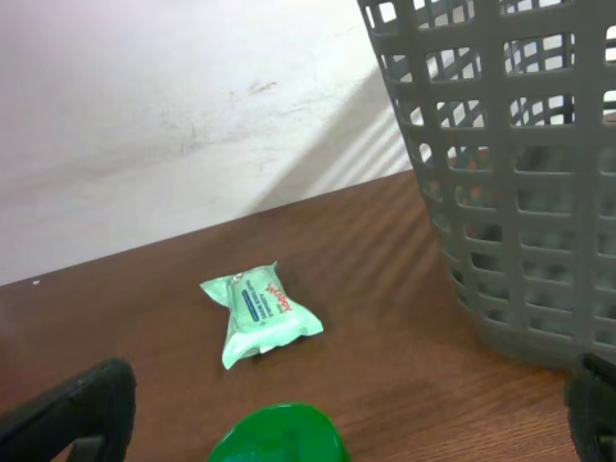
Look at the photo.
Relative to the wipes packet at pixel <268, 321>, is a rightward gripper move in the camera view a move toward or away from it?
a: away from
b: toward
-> a
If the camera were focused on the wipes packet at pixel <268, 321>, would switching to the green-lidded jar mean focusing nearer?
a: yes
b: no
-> a
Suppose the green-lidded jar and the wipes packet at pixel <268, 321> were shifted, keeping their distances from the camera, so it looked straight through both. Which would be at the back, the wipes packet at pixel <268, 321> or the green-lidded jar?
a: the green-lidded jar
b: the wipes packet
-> b
